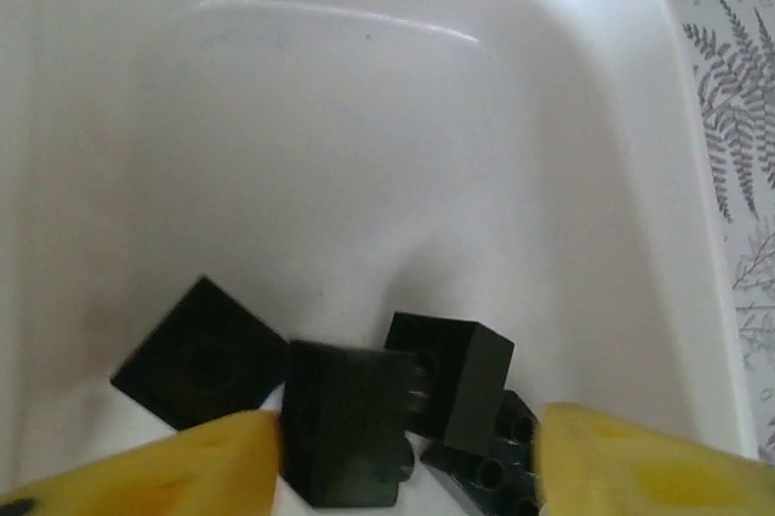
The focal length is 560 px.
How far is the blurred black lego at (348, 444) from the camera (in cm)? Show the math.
Physical size: about 2.9 cm
Edges: (341, 508), (359, 349)
Size in the image = sqrt((359 - 341)^2 + (508 - 349)^2) = 160 px
Depth = focal length * physical size / size in the image = 560 * 2.9 / 160 = 10.2 cm
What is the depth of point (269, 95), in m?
0.173
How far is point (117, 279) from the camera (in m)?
0.147
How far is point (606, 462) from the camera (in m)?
0.070
